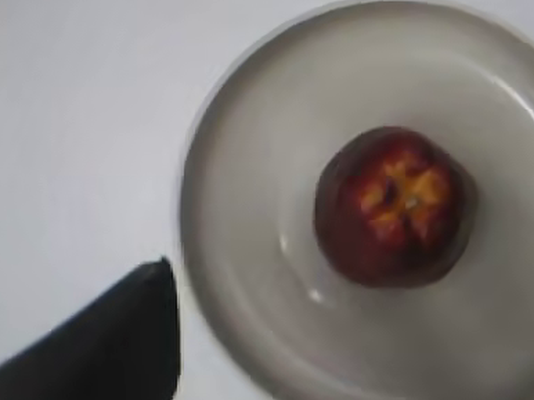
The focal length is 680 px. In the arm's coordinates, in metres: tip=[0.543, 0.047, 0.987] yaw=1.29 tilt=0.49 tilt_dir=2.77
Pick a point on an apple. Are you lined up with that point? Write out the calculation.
Apple: pixel (394, 206)
Spot straight below the gripper: (349, 254)
Gap right in the image: about 0.018 m
Gap up in the image: about 0.019 m
Image right, in the arm's axes = (cos(yaw), sin(yaw)) = (cos(1.29), sin(1.29)) = (0.277, 0.961)
Image up, in the arm's axes = (-sin(yaw), cos(yaw)) = (-0.961, 0.277)
Move = gap right * image right + gap up * image up = 0.018 * (0.277, 0.961) + 0.019 * (-0.961, 0.277) = (-0.013, 0.023) m
Target = tip + move = (0.543, 0.047) + (-0.013, 0.023) = (0.530, 0.070) m
Distance to move = sqrt((-0.013)^2 + 0.023^2) = 0.026 m
Lined up (within 0.02 m)? 0.026 >= 0.02, so no
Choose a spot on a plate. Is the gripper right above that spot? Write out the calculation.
Plate: pixel (527, 168)
Spot straight below the gripper: (349, 254)
Gap right in the image: about 0.091 m
Gap up in the image: about 0.040 m
Image right, in the arm's axes = (cos(yaw), sin(yaw)) = (cos(1.29), sin(1.29)) = (0.277, 0.961)
Image up, in the arm's axes = (-sin(yaw), cos(yaw)) = (-0.961, 0.277)
Move = gap right * image right + gap up * image up = 0.091 * (0.277, 0.961) + 0.040 * (-0.961, 0.277) = (-0.013, 0.099) m
Target = tip + move = (0.543, 0.047) + (-0.013, 0.099) = (0.530, 0.146) m
Distance to move = sqrt((-0.013)^2 + 0.099^2) = 0.100 m
Lined up (within 0.02 m)? 0.100 >= 0.02, so no
